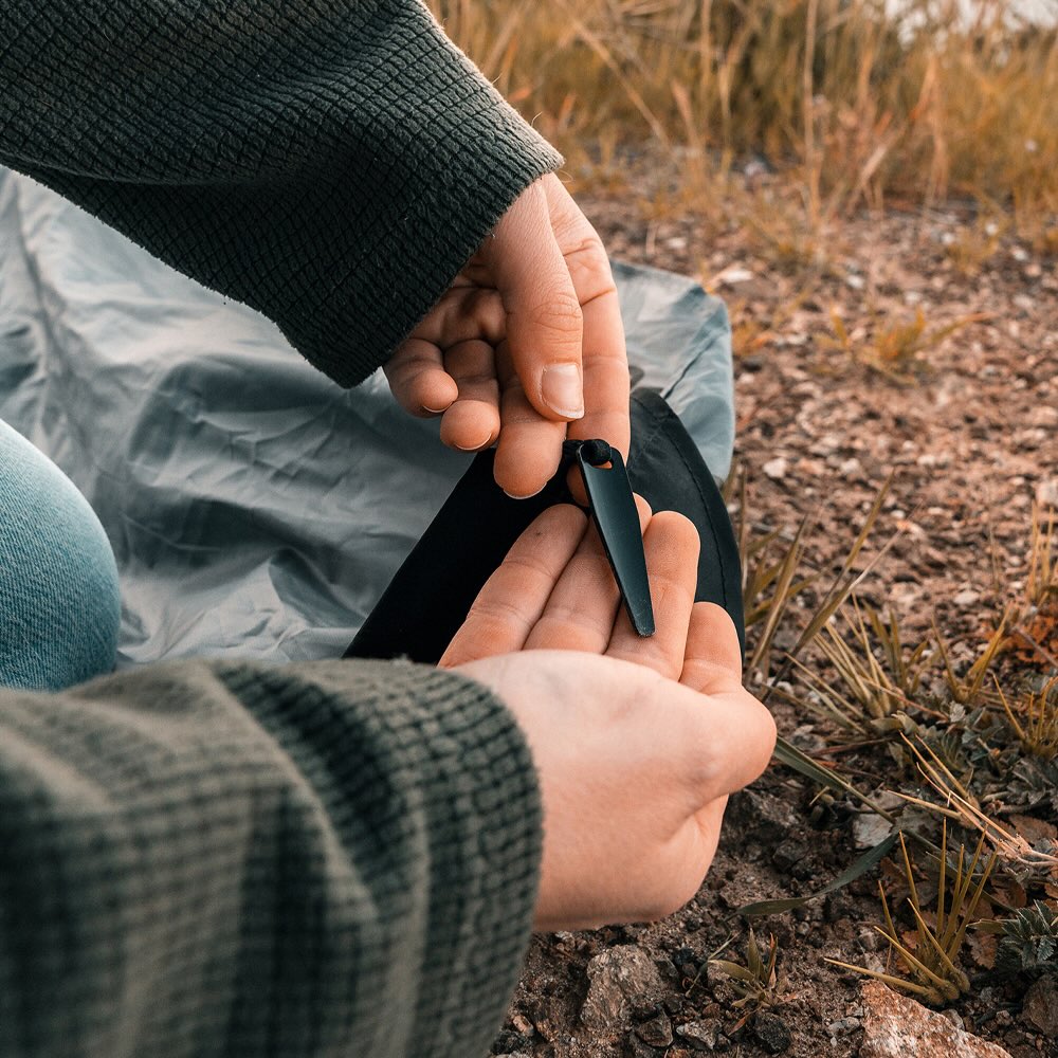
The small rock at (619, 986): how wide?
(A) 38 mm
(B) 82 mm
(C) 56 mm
A
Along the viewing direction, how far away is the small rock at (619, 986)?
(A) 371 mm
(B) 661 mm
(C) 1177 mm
B
